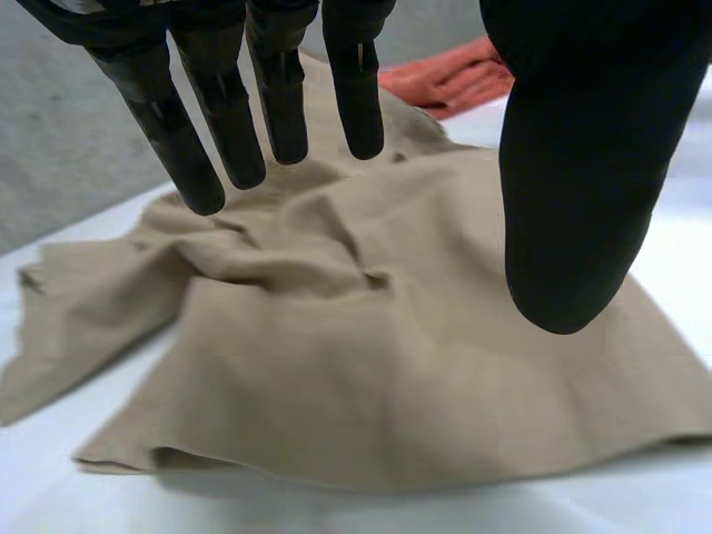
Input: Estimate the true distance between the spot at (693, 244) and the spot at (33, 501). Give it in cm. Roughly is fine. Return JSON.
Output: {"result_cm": 39}
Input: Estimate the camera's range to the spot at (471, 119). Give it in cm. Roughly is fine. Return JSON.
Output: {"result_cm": 58}
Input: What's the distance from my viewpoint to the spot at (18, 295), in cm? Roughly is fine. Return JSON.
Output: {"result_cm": 43}
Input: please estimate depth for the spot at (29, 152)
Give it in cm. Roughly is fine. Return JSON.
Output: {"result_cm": 61}
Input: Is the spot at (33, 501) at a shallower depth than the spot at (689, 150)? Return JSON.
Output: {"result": true}
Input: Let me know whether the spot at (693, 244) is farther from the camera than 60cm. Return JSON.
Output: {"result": false}
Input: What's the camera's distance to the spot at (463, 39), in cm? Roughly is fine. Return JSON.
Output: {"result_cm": 131}
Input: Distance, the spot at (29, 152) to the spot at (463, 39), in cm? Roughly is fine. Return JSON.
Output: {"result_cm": 118}
